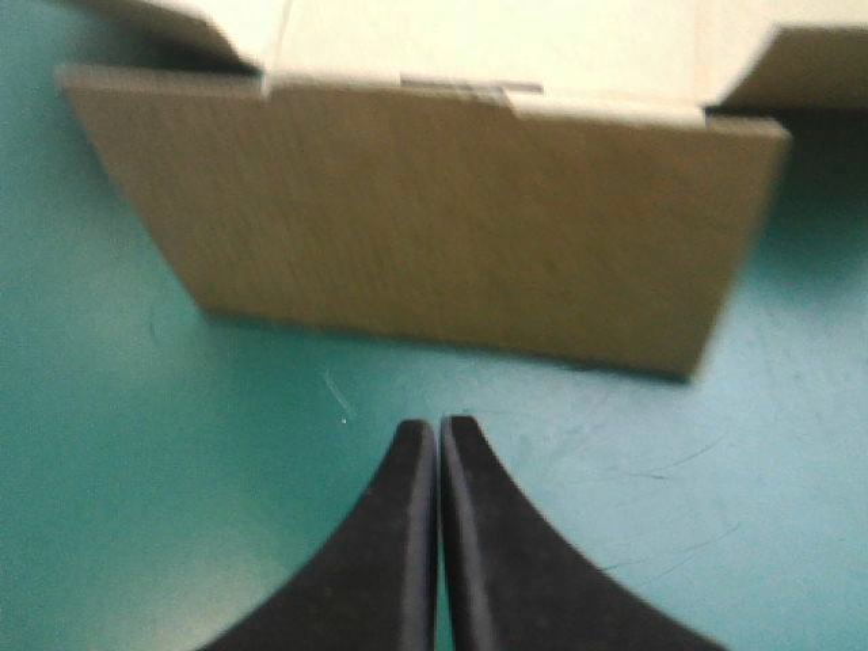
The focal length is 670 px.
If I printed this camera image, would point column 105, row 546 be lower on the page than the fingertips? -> Yes.
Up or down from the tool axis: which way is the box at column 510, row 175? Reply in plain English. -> In gripper coordinates, pointing straight at the box at column 510, row 175 requires the gripper to move up.
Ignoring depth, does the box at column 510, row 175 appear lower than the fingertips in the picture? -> No.
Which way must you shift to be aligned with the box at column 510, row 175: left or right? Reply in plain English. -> From the hand's current position, the box at column 510, row 175 is to the right.
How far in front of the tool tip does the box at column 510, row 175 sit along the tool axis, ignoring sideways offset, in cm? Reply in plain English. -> Along the tool axis, the box at column 510, row 175 sits beyond the tool tip by 6.7 centimeters.
